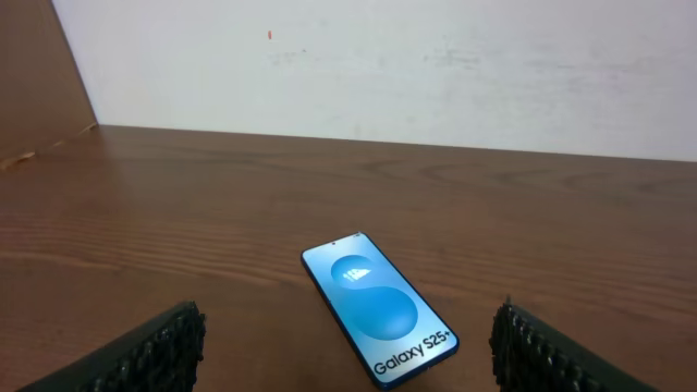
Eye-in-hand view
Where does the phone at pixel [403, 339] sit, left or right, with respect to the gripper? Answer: right
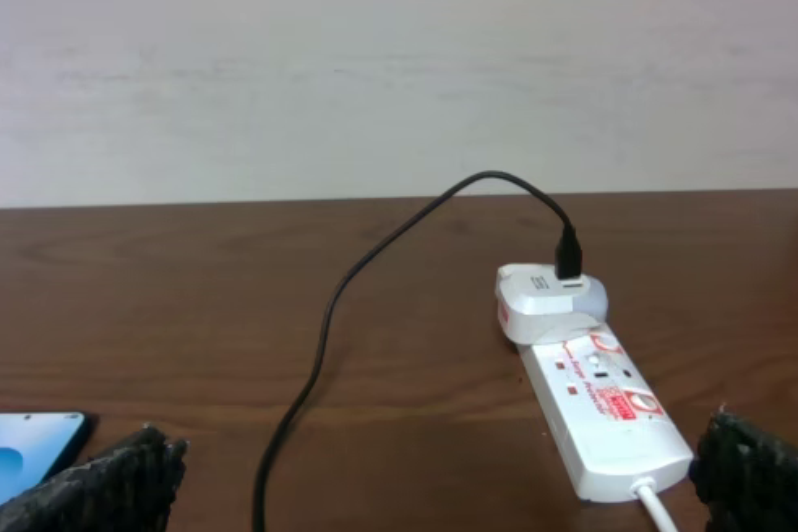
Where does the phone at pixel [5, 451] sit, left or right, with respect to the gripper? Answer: left
